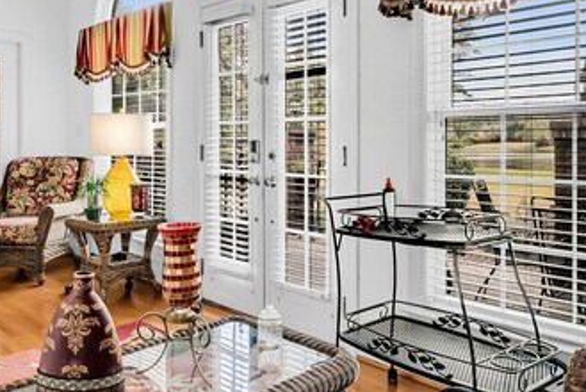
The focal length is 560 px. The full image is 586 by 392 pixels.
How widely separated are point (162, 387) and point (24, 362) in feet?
4.97

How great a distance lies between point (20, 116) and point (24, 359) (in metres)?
2.86

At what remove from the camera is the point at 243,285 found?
141 inches

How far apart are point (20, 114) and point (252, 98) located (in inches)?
107

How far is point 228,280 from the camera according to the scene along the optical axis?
3.67 meters

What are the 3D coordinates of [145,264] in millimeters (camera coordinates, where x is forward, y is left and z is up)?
(3998, 1082, -494)

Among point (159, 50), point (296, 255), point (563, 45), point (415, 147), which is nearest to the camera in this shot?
point (563, 45)

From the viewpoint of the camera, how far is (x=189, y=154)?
153 inches

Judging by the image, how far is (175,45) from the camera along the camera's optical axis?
396 centimetres

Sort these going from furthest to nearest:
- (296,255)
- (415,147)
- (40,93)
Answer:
(40,93) > (296,255) > (415,147)

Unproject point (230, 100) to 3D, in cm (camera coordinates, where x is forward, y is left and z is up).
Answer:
(361, 42, 63)

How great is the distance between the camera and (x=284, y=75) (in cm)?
324

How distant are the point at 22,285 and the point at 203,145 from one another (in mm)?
1836

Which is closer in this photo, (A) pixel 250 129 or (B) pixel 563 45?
(B) pixel 563 45

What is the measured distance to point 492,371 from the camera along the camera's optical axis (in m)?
2.18

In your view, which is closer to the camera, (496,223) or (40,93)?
(496,223)

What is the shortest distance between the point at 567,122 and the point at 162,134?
9.50 ft

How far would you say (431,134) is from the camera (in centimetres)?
268

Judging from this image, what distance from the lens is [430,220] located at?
243cm

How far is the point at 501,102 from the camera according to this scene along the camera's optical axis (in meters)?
2.46

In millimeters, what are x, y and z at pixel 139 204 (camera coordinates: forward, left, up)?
(4170, 1177, -57)

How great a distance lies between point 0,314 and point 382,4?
9.75 feet
